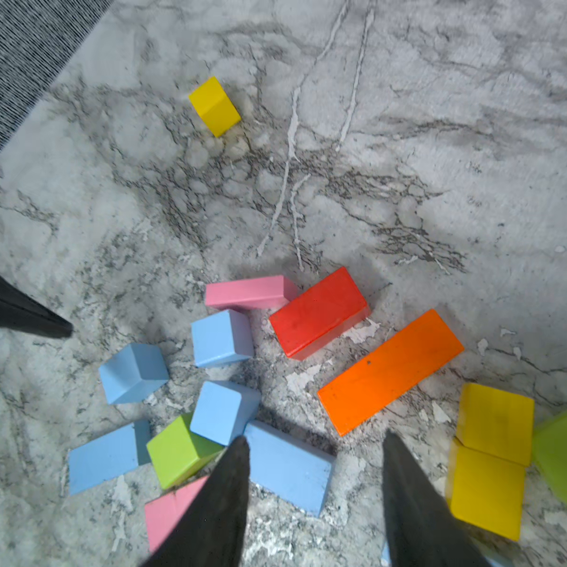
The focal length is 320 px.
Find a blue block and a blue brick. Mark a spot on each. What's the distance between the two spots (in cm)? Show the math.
Blue block: at (115, 453), depth: about 23.3 cm
Blue brick: at (221, 333), depth: about 22.0 cm
Difference across the image: about 11.8 cm
Depth difference = 23.3 - 22.0 = 1.3 cm
Distance = sqrt(difference across the image^2 + depth difference^2) = sqrt(11.8^2 + 1.3^2) = 11.9 cm
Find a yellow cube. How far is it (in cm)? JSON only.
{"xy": [209, 99], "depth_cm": 29.3}
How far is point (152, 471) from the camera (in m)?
0.237
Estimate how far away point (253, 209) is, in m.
0.282
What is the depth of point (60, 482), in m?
0.257
